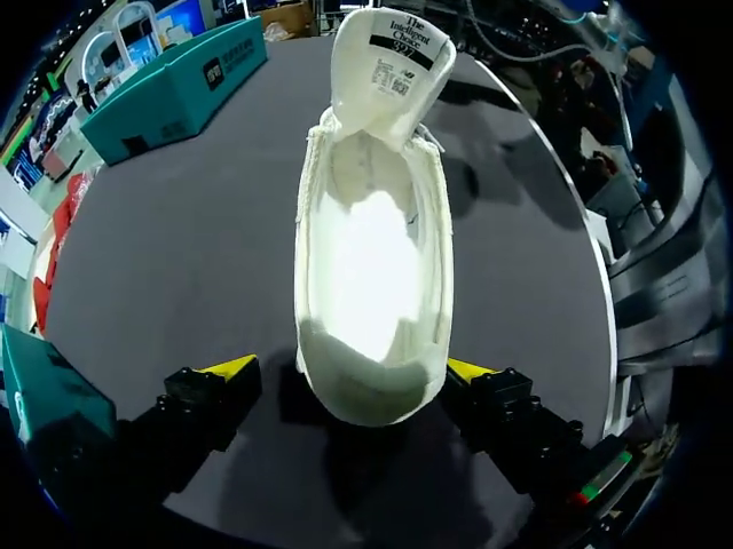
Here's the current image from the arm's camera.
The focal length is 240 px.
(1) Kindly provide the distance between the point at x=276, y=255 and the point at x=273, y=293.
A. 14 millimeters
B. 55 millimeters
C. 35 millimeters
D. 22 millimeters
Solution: C
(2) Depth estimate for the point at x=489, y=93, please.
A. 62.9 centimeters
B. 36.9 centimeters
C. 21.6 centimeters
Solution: B
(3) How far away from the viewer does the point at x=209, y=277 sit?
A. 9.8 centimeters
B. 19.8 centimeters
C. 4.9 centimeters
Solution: B
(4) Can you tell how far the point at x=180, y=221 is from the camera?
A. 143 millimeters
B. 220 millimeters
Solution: B
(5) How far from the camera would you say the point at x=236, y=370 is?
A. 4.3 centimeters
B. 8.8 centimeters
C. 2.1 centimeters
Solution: B
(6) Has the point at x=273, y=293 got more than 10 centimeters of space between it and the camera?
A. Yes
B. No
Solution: A
